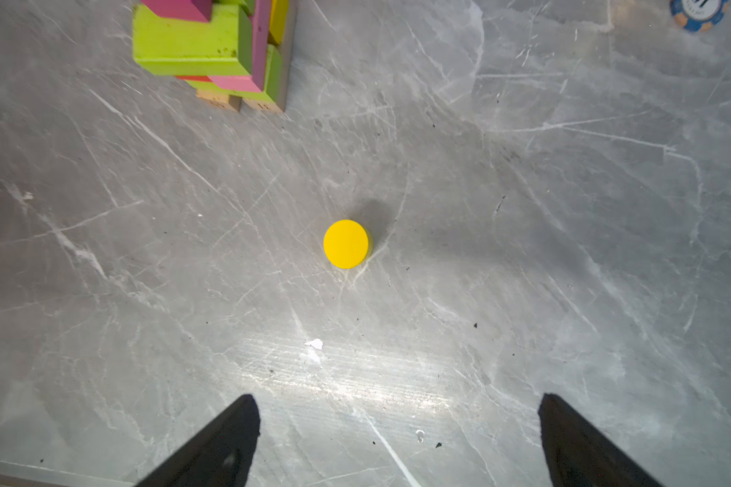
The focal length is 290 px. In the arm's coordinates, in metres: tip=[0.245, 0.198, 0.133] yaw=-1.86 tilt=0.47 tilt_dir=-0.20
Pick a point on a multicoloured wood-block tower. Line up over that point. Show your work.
Multicoloured wood-block tower: at (221, 45)
Where the gripper would land: (402, 318)
Error right in the picture ≈ -0.097 m
Error up in the picture ≈ 0.156 m
Picture right, in the arm's axes = (cos(yaw), sin(yaw)) = (cos(-1.86), sin(-1.86)) = (-0.285, -0.958)
Picture up, in the arm's axes = (-sin(yaw), cos(yaw)) = (0.958, -0.285)
Move = error right * picture right + error up * picture up = -0.097 * (-0.285, -0.958) + 0.156 * (0.958, -0.285) = (0.177, 0.048) m
Target = tip + move = (0.245, 0.198) + (0.177, 0.048) = (0.422, 0.246) m
Distance to move = sqrt(0.177^2 + 0.048^2) = 0.183 m
Lined up before the move (within 0.02 m)? 0.183 >= 0.02, so no
